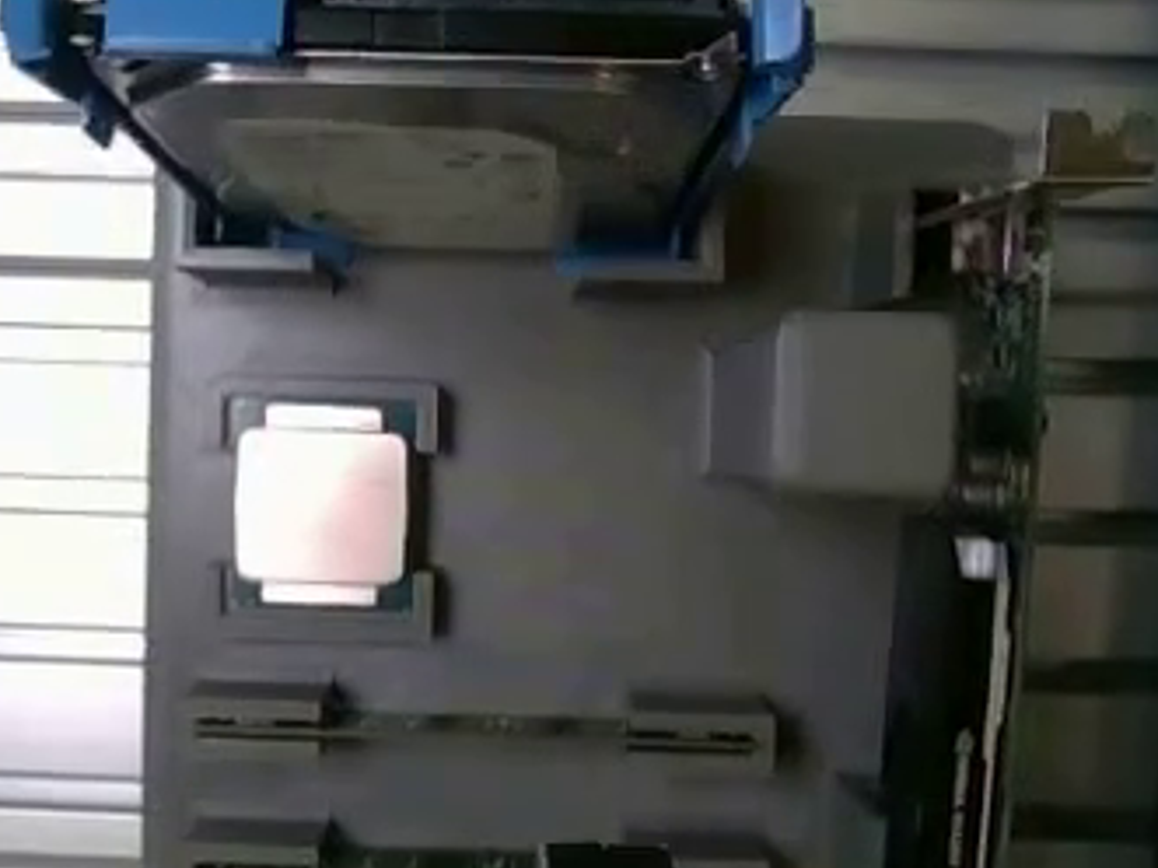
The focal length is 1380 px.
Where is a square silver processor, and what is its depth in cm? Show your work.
Position in the image: (316, 488)
Edge pixels: (321, 428), (321, 603)
Size in the image = 603 - 428 = 175 px
Actual size ≈ 4.3 cm
Distance from the camera = focal length * actual size / size in the image = 1380 * 4.3 / 175 = 33.9 cm
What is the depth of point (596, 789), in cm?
35.6
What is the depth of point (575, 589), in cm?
35.3
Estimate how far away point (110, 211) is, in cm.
36.1
